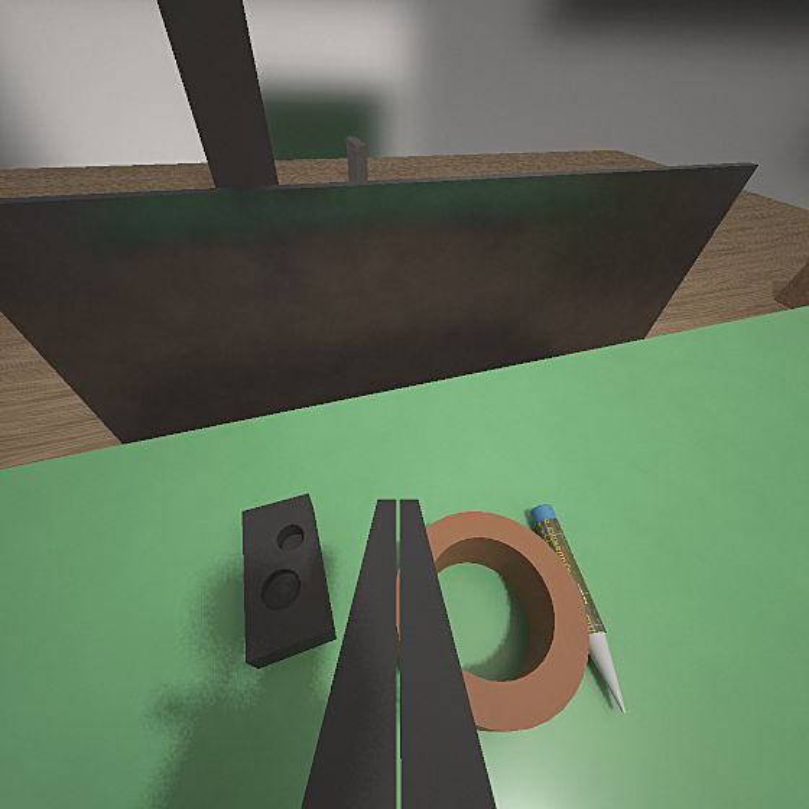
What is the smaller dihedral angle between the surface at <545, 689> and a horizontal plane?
0 deg

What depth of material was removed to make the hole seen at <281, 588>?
10mm

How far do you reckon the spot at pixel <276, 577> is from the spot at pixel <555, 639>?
179mm

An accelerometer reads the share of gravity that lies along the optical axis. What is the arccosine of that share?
43 deg

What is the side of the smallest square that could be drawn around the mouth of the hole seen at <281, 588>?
25mm

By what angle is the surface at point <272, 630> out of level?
0 deg

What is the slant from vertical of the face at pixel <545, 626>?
0 deg

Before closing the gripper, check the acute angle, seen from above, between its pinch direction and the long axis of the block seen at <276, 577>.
72 deg

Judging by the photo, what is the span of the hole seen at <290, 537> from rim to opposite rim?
19mm

